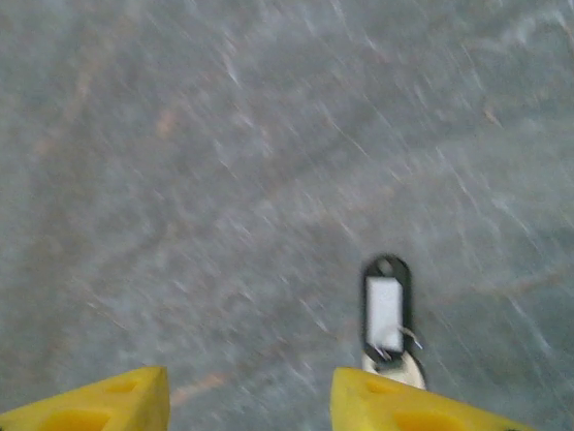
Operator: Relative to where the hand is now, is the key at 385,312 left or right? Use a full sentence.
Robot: To reach the key at 385,312, the hand has to go right.
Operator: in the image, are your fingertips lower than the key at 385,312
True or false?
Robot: True.
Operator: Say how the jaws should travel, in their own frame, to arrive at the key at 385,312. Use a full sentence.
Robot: In the gripper's own frame, the offset from the fingertips to the key at 385,312 is 6.0 centimeters to the right, 3.7 centimeters down and 7.6 centimeters forward.
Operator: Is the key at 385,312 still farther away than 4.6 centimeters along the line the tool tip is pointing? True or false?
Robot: True.
